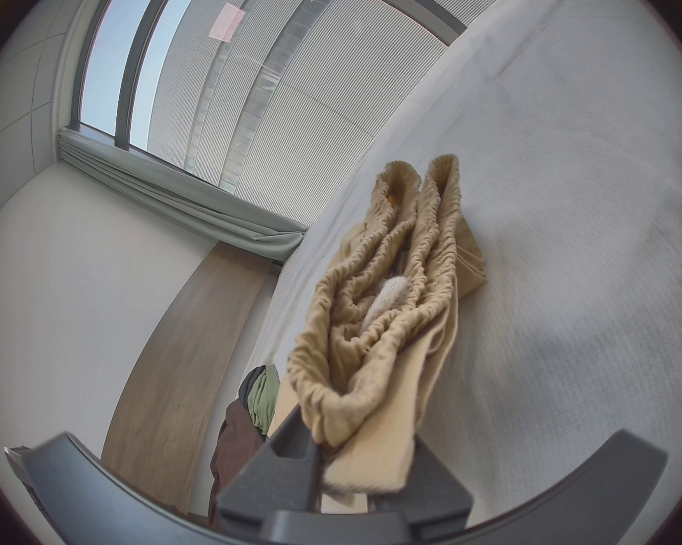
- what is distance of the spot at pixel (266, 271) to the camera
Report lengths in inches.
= 49.7
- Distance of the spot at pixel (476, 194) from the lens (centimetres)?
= 14.1
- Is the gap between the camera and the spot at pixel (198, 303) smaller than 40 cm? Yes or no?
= No.
